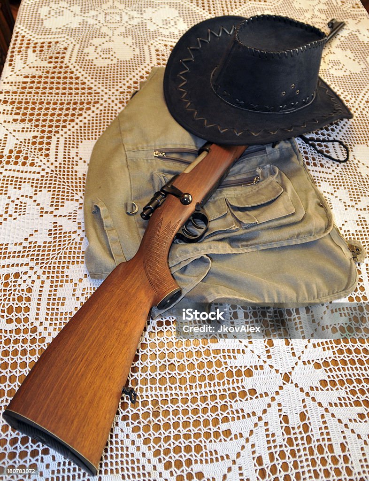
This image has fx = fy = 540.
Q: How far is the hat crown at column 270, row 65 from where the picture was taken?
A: The depth is 92.5cm.
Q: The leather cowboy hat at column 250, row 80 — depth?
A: It's roughly 95.2cm from the lens.
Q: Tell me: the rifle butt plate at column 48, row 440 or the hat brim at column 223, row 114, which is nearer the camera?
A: The rifle butt plate is nearer the lens.
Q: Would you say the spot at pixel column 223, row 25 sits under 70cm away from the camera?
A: No
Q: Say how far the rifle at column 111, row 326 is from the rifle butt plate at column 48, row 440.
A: They're about 17.6cm apart.
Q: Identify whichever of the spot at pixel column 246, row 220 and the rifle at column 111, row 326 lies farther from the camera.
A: The spot at pixel column 246, row 220, by depth.
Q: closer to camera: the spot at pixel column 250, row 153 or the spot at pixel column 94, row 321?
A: It looks like the spot at pixel column 94, row 321 is nearer.
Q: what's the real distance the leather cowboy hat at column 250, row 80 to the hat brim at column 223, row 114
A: ~7.7cm
